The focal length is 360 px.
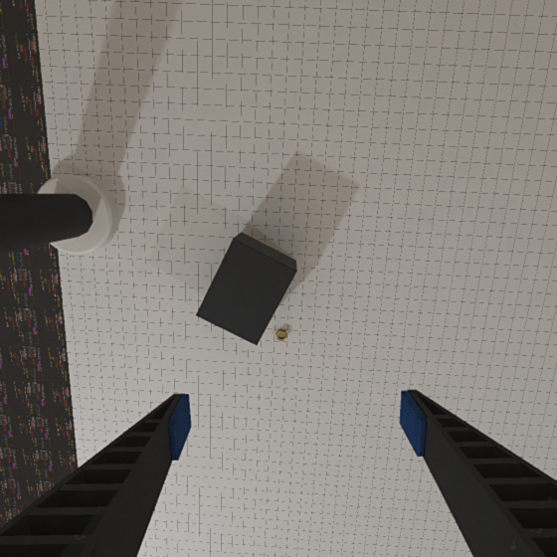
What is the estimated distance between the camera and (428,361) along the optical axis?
45.7 cm

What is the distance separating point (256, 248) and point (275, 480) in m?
0.339

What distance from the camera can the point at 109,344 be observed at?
1.529ft

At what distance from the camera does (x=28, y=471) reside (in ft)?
4.962

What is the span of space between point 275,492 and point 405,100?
0.525 metres

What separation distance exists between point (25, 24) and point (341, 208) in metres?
1.331

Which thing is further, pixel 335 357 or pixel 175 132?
pixel 335 357

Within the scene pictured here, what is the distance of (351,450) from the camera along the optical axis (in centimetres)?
48.9

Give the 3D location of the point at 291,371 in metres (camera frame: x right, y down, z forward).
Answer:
(0.017, 0.120, 0.466)

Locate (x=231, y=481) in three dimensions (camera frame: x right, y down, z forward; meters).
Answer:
(-0.066, 0.285, 0.507)

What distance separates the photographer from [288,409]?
47.8 cm

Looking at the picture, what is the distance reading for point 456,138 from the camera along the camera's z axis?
0.397m

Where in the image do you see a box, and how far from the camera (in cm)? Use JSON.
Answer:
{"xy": [248, 287], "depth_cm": 37.6}

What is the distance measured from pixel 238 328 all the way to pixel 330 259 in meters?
0.138

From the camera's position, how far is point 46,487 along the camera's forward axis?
1.527 m

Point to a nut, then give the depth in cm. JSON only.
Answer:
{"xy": [278, 337], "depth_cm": 45.2}

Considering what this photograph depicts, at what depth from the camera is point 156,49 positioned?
0.387 meters

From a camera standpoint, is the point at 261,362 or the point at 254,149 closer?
the point at 254,149

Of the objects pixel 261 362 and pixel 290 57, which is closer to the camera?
pixel 290 57
